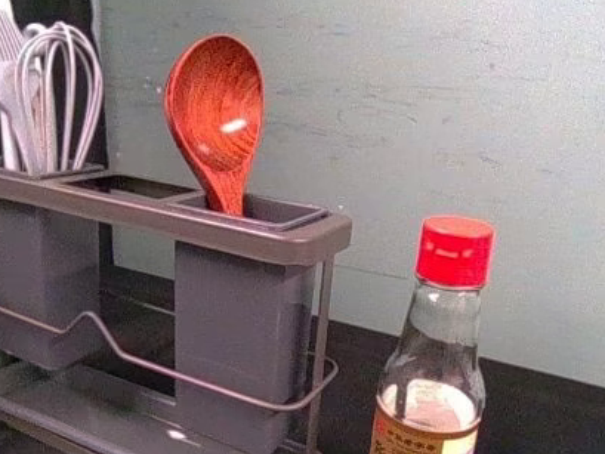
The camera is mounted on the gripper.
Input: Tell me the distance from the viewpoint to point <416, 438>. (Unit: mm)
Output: Roughly 243mm.
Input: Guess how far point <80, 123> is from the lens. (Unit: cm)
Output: It's roughly 95.6cm from the lens.
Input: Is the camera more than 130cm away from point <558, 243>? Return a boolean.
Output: False
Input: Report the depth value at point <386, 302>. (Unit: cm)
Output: About 86.0cm.
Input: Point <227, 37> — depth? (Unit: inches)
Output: Approximately 11.3in.
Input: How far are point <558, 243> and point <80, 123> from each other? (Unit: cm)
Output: The distance is about 74.5cm.
